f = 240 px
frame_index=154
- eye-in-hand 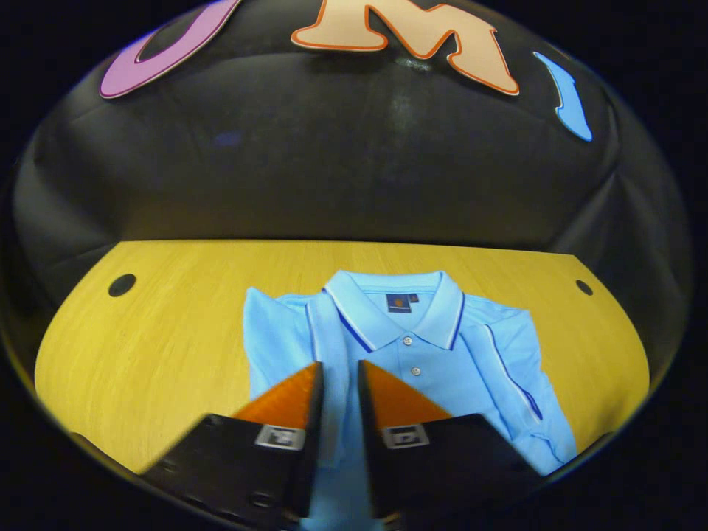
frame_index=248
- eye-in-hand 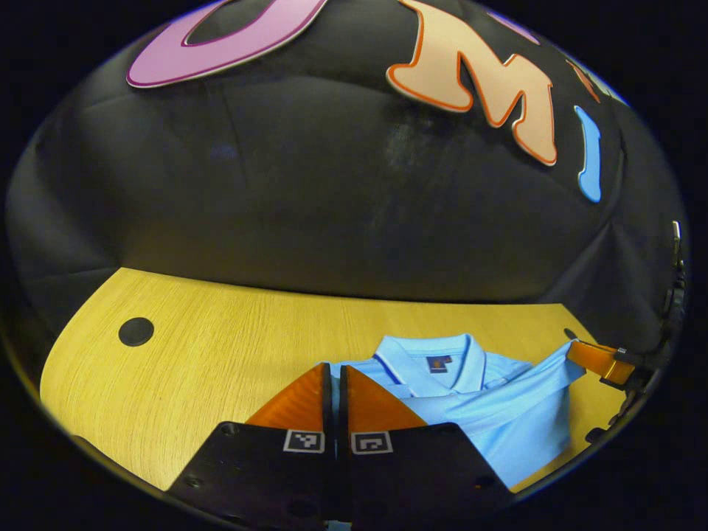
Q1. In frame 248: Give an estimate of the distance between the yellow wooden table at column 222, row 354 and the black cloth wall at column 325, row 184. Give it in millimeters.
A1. 235 mm

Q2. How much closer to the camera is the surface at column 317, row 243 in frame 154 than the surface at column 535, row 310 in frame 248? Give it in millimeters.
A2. 102 mm

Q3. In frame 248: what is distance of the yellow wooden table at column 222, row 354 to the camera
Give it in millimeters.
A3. 209 mm

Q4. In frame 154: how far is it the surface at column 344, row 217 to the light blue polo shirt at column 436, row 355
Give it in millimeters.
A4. 221 mm

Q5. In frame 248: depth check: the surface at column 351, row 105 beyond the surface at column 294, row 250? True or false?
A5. False

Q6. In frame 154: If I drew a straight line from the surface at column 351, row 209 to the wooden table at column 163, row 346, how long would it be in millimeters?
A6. 286 mm

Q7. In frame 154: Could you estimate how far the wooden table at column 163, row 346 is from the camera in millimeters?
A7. 156 mm

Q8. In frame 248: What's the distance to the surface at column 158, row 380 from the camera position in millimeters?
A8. 146 mm

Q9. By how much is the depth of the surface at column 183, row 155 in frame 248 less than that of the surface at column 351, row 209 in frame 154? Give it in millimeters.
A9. 127 mm

